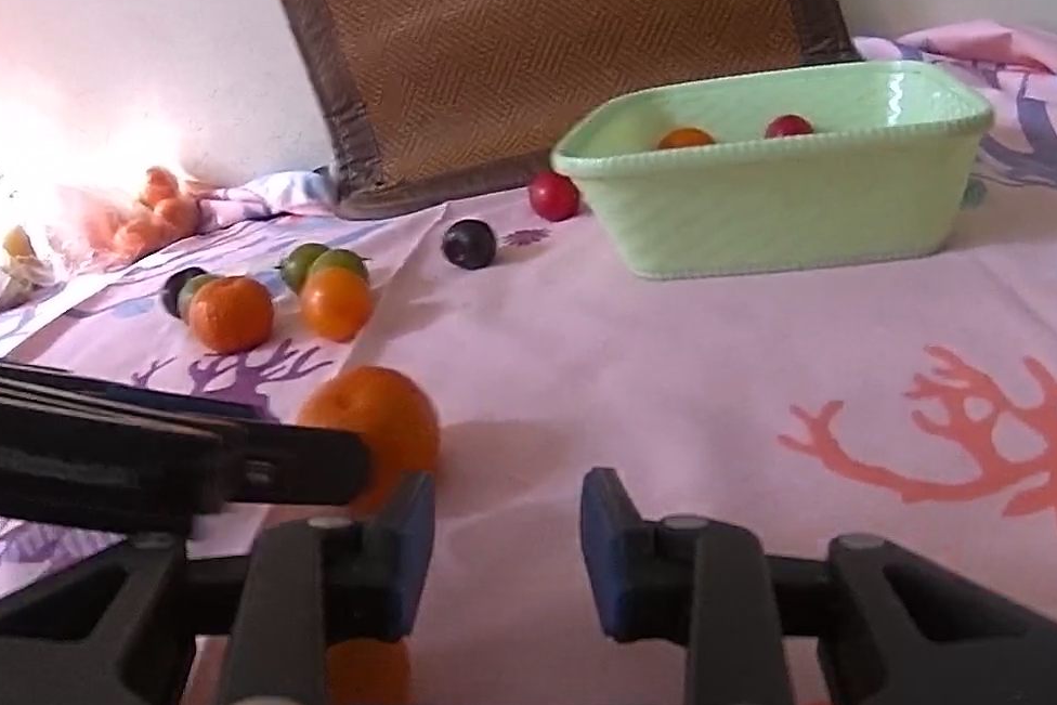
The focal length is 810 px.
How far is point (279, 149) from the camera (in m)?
0.623
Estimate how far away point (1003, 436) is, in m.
0.172
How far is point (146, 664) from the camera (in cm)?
6.8
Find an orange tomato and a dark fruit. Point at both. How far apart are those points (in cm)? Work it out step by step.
Orange tomato: at (230, 313), depth ≈ 32.6 cm
Dark fruit: at (470, 245), depth ≈ 36.0 cm
Difference in the image plane ≈ 10.4 cm
Depth difference = 36.0 - 32.6 = 3.4 cm
Total distance = √(difference in the image plane² + depth difference²) = √(10.4² + 3.4²) = 10.9 cm
